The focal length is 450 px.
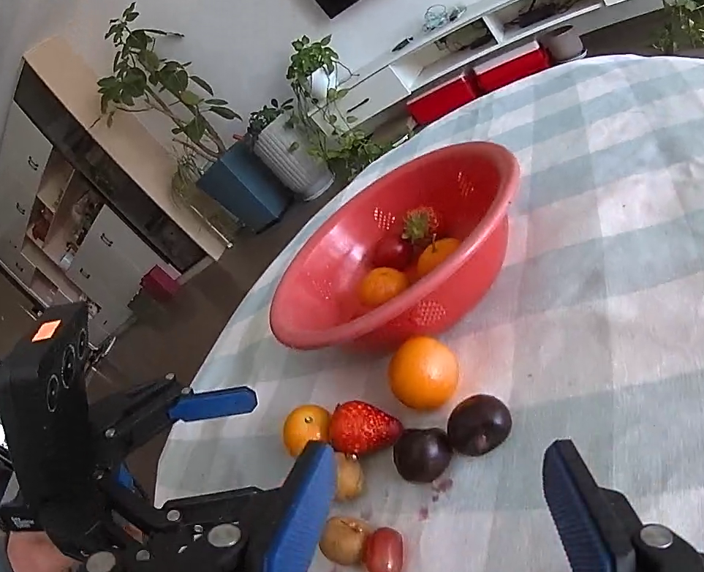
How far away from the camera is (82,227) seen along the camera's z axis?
3.734 m

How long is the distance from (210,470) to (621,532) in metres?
0.355

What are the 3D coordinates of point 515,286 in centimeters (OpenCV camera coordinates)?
(9.7, -0.1, 25.6)

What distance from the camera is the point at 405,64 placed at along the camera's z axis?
1995 millimetres

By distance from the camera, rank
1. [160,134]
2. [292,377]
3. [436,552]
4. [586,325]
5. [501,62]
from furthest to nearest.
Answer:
[160,134] → [501,62] → [292,377] → [586,325] → [436,552]

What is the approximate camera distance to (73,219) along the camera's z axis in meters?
3.700

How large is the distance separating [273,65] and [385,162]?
6.999 ft

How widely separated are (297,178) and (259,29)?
0.917m

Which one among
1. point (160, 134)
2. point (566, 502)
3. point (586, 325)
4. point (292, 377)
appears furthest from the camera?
point (160, 134)

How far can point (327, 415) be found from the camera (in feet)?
0.855

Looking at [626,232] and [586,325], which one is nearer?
[586,325]

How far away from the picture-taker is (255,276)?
2.346 metres

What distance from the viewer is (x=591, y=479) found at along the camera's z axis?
0.271 ft

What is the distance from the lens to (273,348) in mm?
416

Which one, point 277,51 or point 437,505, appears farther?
point 277,51

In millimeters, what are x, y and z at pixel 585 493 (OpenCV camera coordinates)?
(49, 44, 79)

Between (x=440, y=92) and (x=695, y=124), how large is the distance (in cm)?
197.4

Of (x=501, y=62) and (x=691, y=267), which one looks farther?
(x=501, y=62)

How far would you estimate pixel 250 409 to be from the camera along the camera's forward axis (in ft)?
0.948

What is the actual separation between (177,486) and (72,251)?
15.309ft

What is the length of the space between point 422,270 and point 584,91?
11.15 inches

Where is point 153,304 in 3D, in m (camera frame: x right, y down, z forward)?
(-1.811, 0.125, 3.801)

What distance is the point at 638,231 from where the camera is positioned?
0.717 ft
